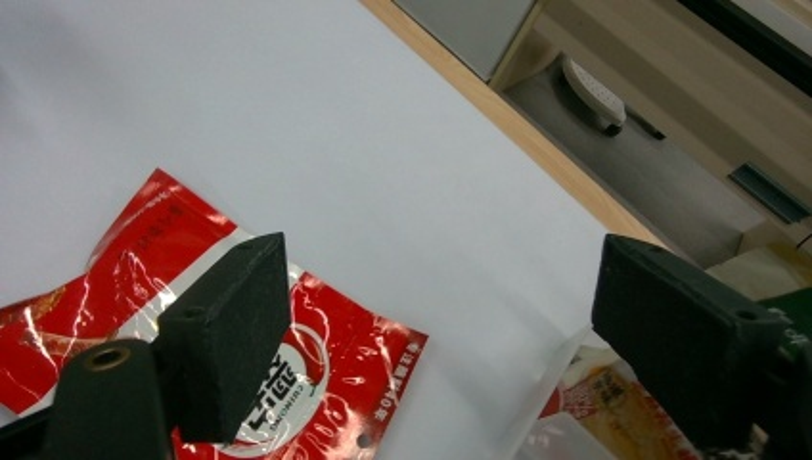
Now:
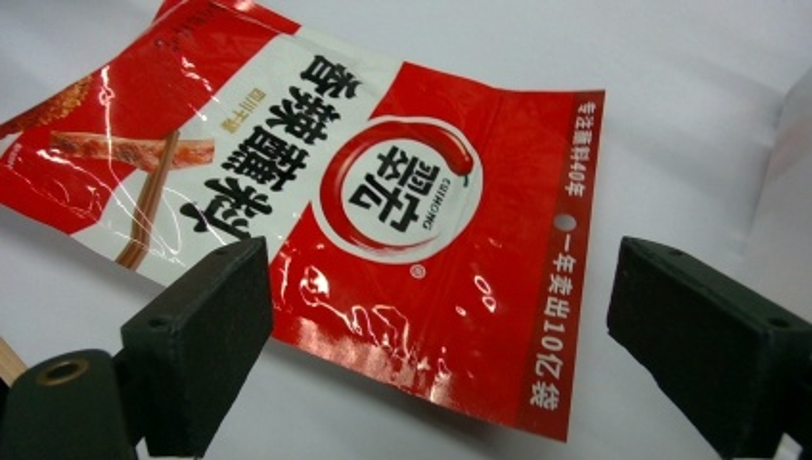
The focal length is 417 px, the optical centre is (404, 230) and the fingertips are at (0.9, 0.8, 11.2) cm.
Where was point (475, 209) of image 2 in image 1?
[309, 419]
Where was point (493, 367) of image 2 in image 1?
out of view
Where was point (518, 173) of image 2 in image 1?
[349, 391]
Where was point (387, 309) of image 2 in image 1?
out of view
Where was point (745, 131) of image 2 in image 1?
[528, 366]
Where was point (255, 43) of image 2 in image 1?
[200, 247]
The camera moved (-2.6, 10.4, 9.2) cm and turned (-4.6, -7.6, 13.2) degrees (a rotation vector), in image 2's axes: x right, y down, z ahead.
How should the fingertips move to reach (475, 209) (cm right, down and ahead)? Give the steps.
In image 1: (309, 419)
Lens distortion: small
Without the rotation = (309, 419) rotated by (4.6, 7.6, -13.2) degrees = (407, 387)
Shift in y = 387 - 209 = 178 px
Pixels from centre = 387 - 230 = 157 px
Depth = (focal length * move down - pixels from centre * move ahead) / shift = (417 * 10.4 - 157 * 9.2) / 178 = (4336.8 - 1444.4) / 178 = 2892.4 / 178 = 16.2 cm
Right of the camera = (x - centre x) * depth / focal length = (475 - 404) * 16.2 / 417 = 2.8 cm
Down from the camera = (y - centre y) * depth / focal length = (209 - 230) * 16.2 / 417 = -0.8 cm
From the fingertips = (right, down, depth) - fingertips = (2.8, -0.8, 16.2) - (0.9, 0.8, 11.2) = (1.9, -1.6, 5.0) cm
Between the fingers? no
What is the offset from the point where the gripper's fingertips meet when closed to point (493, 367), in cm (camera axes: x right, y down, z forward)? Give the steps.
In image 1: out of view, so can't triangulate
Estimated depth ~ 12.3 cm
Right of the camera = (x - centre x) * depth / focal length = (493 - 404) * 12.3 / 417 = 2.6 cm
Down from the camera = (y - centre y) * depth / focal length = (367 - 230) * 12.3 / 417 = 4.0 cm
From the fingertips = (right, down, depth) - fingertips = (2.6, 4.0, 12.3) - (0.9, 0.8, 11.2) = (1.7, 3.2, 1.1) cm
Between the fingers? no
